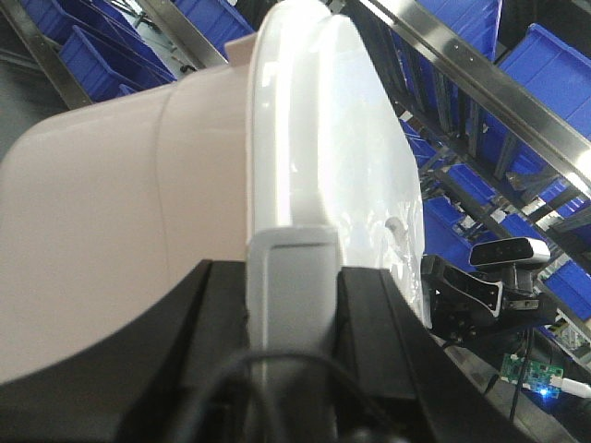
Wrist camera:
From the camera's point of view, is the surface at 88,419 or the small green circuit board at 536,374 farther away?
small green circuit board at 536,374

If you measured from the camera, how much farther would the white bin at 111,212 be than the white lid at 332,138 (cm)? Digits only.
3.5

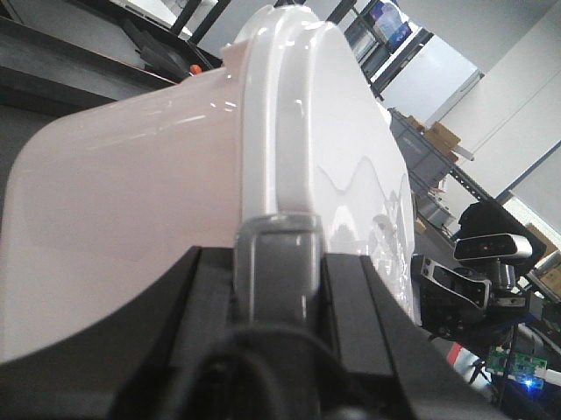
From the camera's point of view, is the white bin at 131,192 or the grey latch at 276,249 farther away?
white bin

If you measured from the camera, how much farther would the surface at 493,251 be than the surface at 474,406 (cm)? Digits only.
35.6

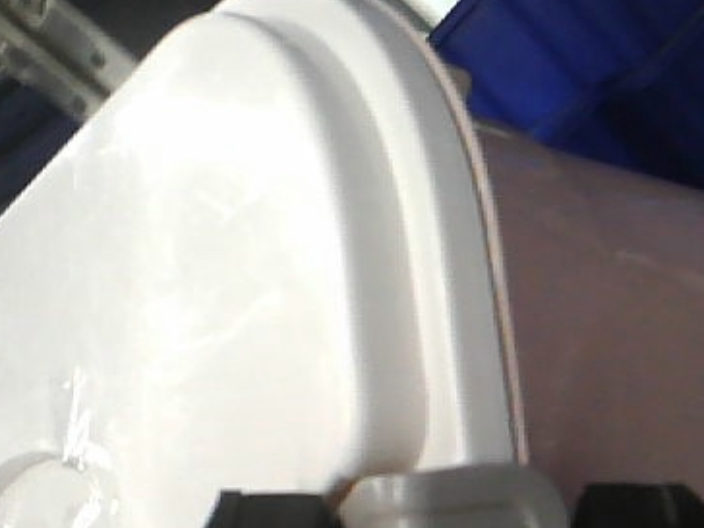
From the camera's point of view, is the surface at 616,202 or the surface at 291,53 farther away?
surface at 616,202

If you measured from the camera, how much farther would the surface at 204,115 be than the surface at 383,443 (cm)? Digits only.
4.4

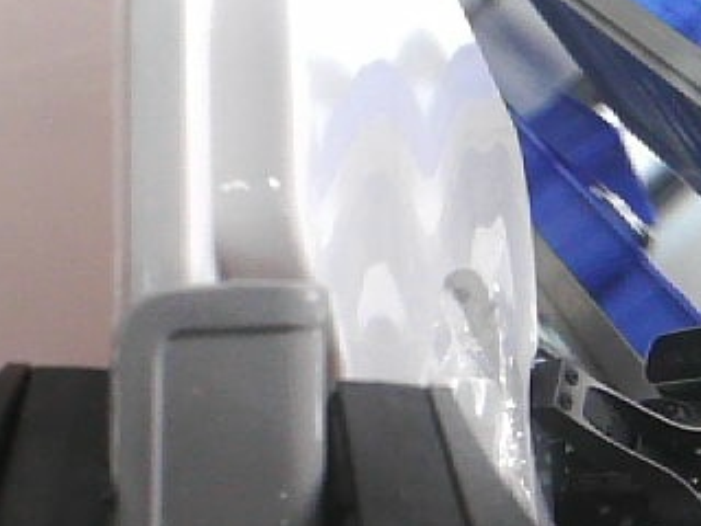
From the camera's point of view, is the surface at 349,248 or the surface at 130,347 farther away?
surface at 349,248

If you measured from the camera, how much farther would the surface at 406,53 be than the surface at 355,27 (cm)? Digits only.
2.6

